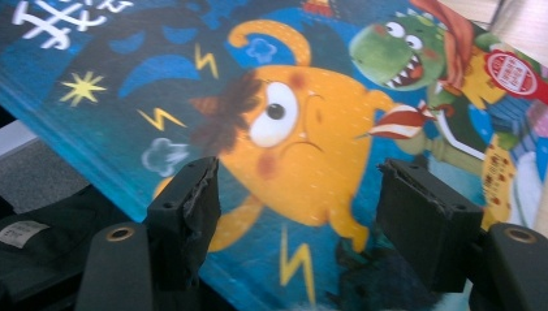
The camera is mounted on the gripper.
1. Say the depth of the cover @ (290,122). Round it.
5 inches
2. How far from the camera would you say the spot at pixel (277,249) is? Round it.
4 inches
3. From this vantage point, how far off is the spot at pixel (63,251)? Round it.
10 inches
4. Depth of the spot at pixel (188,193) from the viewer? Round it.
3 inches
5. Is the spot at pixel (240,151) in excess of 3 inches from the lens?
yes
6. What distance separates the spot at pixel (358,195) from the camera? Round it.
5 inches
7. Is the separation between the spot at pixel (149,14) and the camera under 8.3 inches?
yes
8. What's the distance from my viewpoint to the spot at pixel (305,72)? Round it.
6 inches
